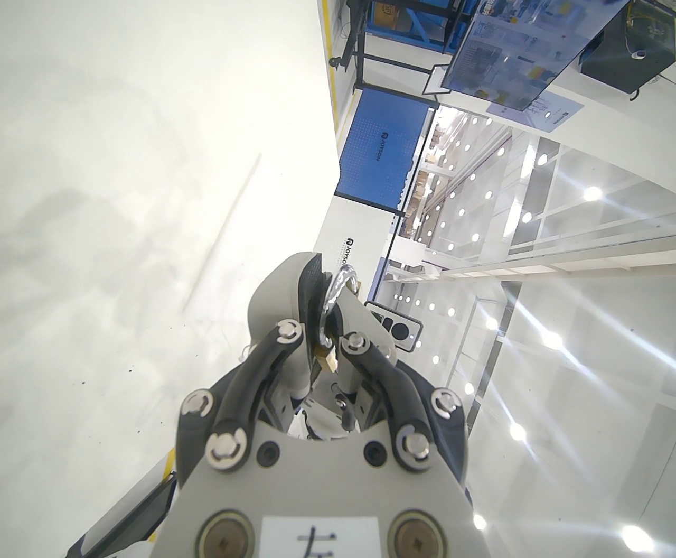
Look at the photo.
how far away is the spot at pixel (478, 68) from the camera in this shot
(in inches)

About 77.4 inches

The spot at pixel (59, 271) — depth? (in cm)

About 12.9 centimetres

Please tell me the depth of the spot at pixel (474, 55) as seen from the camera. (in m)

About 1.851 metres

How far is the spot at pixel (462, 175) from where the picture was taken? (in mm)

About 5811 millimetres

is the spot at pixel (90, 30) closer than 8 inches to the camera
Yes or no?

Yes

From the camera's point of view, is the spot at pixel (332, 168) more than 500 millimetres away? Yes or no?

Yes

